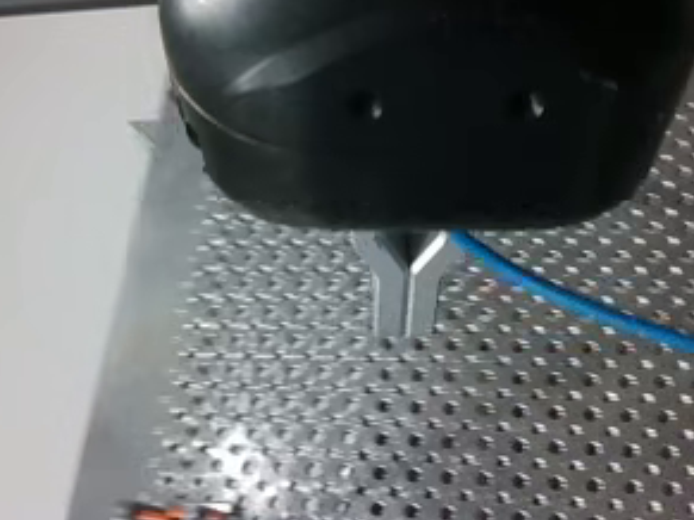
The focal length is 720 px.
Can you tell how far point column 201, row 256 is from the camera? I need it in cm.
50.3 cm
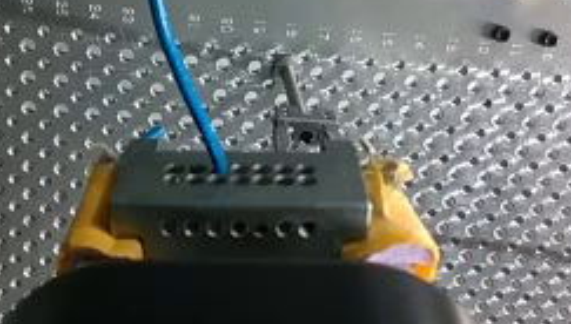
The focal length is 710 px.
Can you tell how far point column 12, row 92 is from the camera? I need it in cm.
46.0 cm
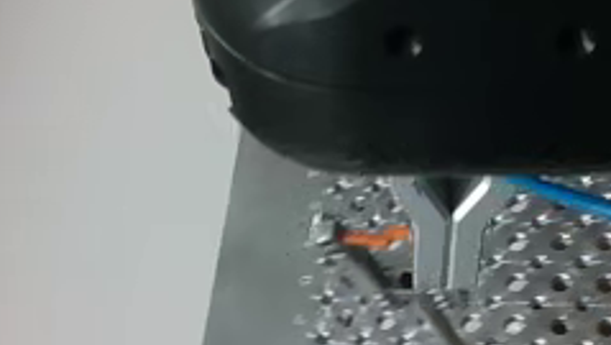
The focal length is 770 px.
Can you tell how far point column 323, row 320 is from the camera? I need it in cm.
36.7 cm
